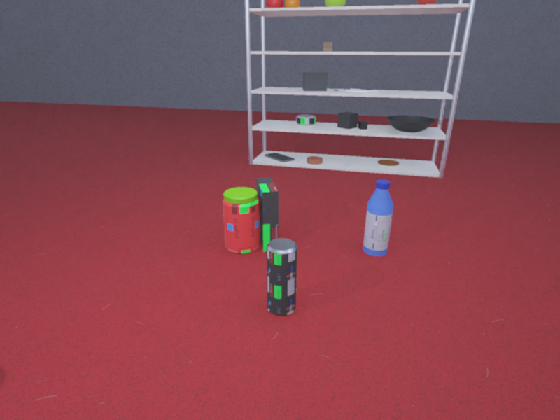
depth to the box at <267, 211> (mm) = 842
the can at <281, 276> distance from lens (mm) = 626
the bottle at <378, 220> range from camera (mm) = 830
